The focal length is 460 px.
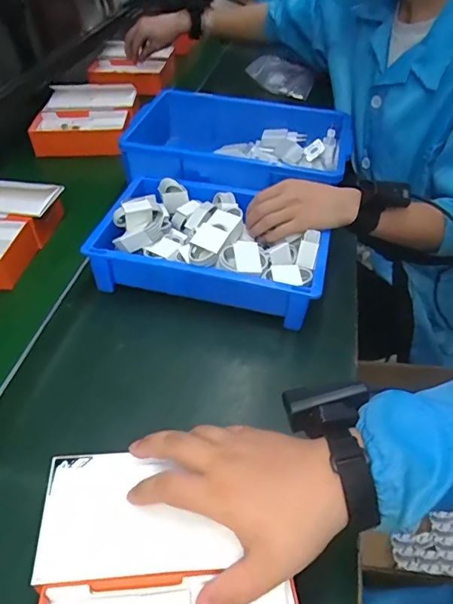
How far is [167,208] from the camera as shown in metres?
0.714

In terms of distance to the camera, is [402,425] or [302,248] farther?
[302,248]

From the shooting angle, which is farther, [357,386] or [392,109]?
[392,109]

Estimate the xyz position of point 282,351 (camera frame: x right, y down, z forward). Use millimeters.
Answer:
(70, 61, 573)

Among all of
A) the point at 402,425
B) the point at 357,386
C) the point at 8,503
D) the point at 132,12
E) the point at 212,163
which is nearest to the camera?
the point at 402,425

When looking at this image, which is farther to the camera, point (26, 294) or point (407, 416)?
point (26, 294)

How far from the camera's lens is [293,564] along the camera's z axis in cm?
32.6

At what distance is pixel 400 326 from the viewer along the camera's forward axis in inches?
37.83

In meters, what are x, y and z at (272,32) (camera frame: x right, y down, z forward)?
(0.103, -0.609, 1.040)

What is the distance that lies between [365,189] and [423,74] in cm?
22.8

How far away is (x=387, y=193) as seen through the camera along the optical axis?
0.606 meters

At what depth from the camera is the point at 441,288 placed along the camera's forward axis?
2.997 feet

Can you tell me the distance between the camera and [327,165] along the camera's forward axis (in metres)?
0.848

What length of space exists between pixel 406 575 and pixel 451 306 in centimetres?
53.9

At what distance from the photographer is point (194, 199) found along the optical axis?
2.388 feet

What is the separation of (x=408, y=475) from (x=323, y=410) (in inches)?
3.02

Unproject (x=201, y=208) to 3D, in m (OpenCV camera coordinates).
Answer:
(-0.037, -0.137, 0.679)

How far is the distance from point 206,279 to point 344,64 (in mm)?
543

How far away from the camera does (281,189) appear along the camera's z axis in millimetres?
628

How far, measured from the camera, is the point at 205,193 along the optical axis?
724 millimetres

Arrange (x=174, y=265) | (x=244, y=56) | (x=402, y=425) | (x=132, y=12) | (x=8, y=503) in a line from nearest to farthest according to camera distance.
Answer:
(x=402, y=425) → (x=8, y=503) → (x=174, y=265) → (x=244, y=56) → (x=132, y=12)

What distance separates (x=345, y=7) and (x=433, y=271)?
0.503 metres

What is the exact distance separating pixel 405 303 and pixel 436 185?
29.5 centimetres
